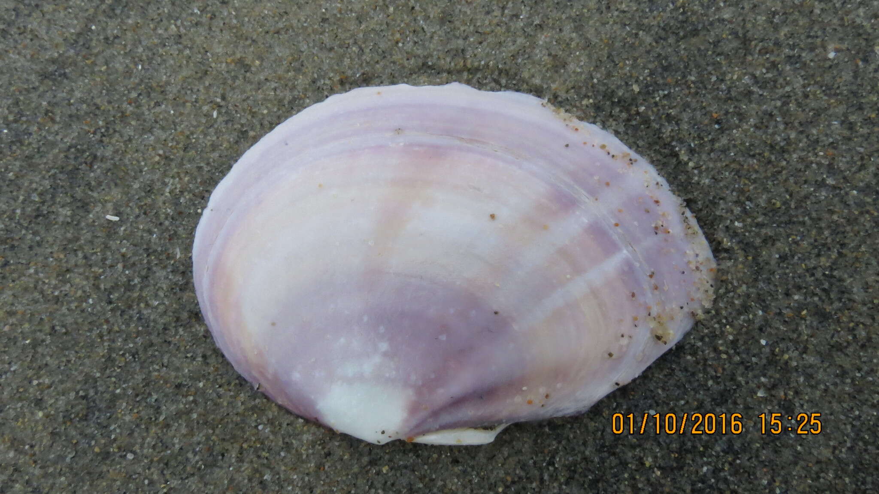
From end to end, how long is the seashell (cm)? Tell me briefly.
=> The maximum extent of the seashell is roughly 5.5cm.
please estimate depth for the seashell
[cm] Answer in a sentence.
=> The distance between the camera and the seashell comes out to 5.6cm.
